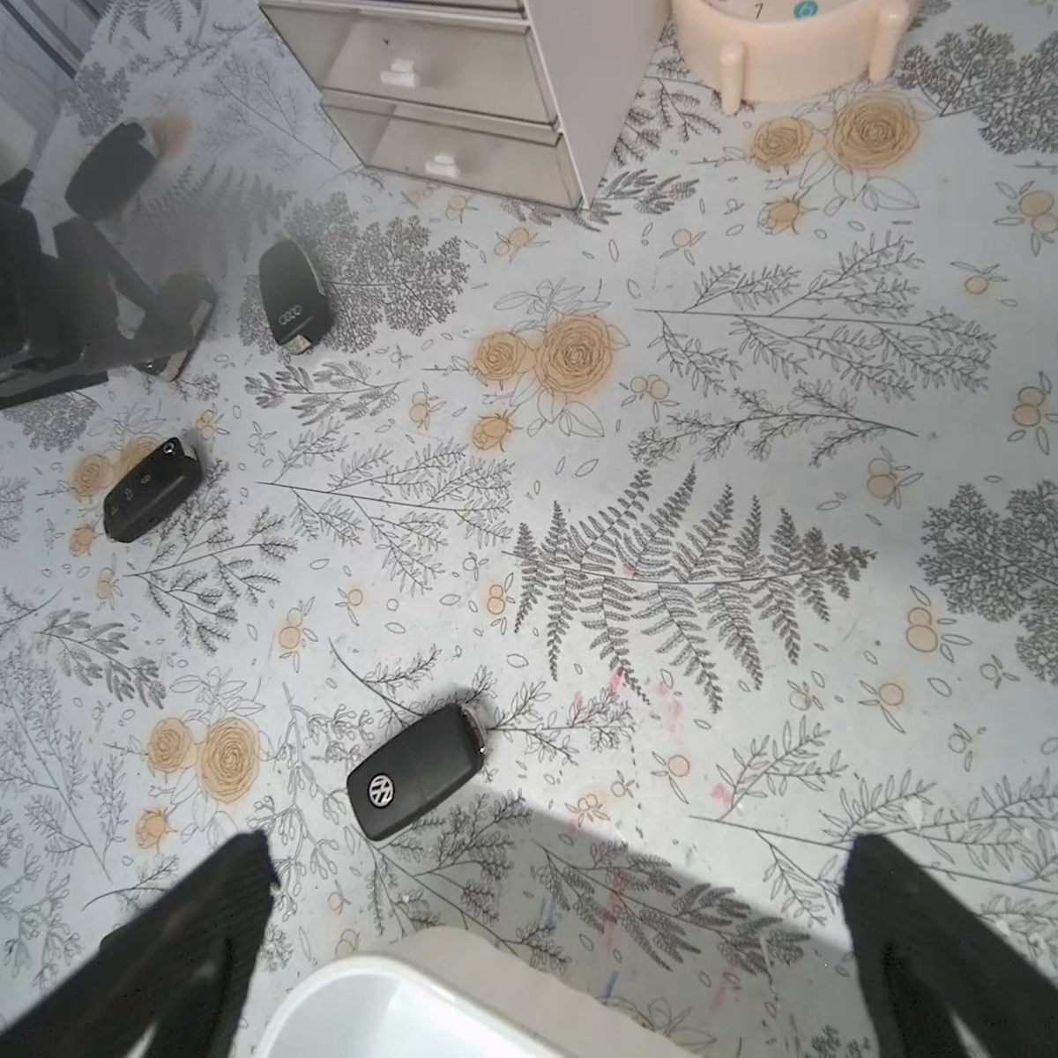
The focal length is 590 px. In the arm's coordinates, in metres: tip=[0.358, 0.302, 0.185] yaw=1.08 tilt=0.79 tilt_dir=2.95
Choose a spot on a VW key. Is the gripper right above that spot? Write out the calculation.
VW key: pixel (420, 782)
Spot straight below the gripper: (669, 773)
Offset right in the image ≈ -0.107 m
Offset up in the image ≈ -0.006 m
Image right, in the arm's axes = (cos(yaw), sin(yaw)) = (cos(1.08), sin(1.08)) = (0.471, 0.882)
Image up, in the arm's axes = (-sin(yaw), cos(yaw)) = (-0.882, 0.471)
Move = offset right × image right + offset up × image up = -0.107 × (0.471, 0.882) + (-0.006) × (-0.882, 0.471) = (-0.045, -0.097) m
Goal = tip + move = (0.358, 0.302) + (-0.045, -0.097) = (0.313, 0.205) m
Distance to move = √((-0.045)² + (-0.097)²) = 0.107 m
Lined up (within 0.02 m)? 0.107 ≥ 0.02, so no
